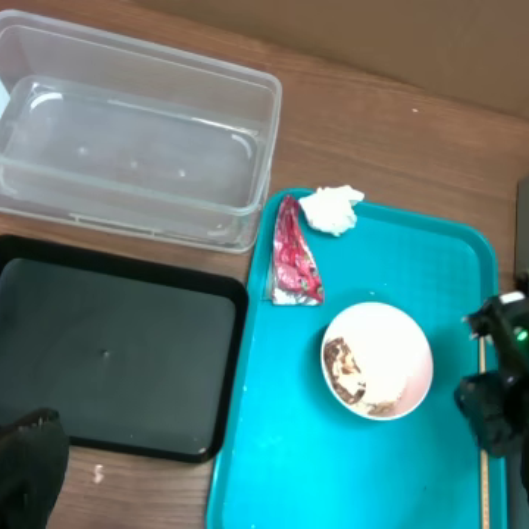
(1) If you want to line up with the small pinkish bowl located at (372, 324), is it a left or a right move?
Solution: right
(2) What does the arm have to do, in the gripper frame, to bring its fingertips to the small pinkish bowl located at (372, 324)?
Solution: right: 82 millimeters, down: 214 millimeters, forward: 370 millimeters
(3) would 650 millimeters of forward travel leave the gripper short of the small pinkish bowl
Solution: no
